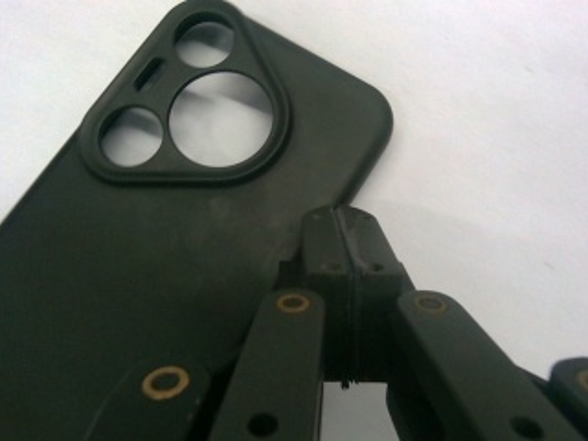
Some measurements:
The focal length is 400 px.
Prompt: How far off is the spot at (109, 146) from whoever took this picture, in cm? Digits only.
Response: 12

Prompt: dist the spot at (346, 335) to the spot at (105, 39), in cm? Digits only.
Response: 12

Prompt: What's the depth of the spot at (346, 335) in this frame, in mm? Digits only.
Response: 75

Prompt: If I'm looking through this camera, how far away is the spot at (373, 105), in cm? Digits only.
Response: 11

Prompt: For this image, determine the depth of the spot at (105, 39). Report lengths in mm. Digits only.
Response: 130

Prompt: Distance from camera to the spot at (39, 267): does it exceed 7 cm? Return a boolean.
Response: True

